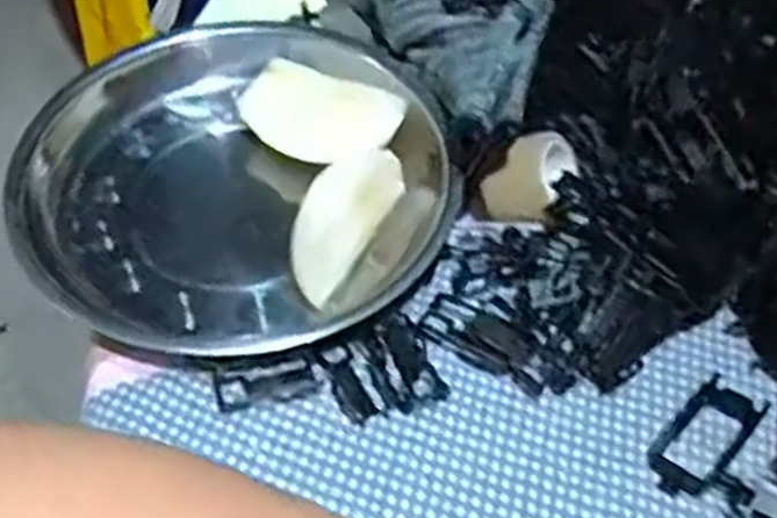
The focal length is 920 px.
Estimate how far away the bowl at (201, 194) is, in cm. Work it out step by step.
Endpoints: (2, 194), (460, 194)
Actual span ≈ 19.7 cm
Span in the image = 460 - 2 = 458 px
Depth = focal length · actual span / span in the image = 920 · 19.7 / 458 = 39.6 cm
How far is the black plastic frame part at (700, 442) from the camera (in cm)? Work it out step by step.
Endpoints: (731, 388), (671, 495)
Actual span ≈ 4.4 cm
Span in the image = √((731 - 671)² + (495 - 388)²) = 123 px
Depth = focal length · actual span / span in the image = 920 · 4.4 / 123 = 32.9 cm
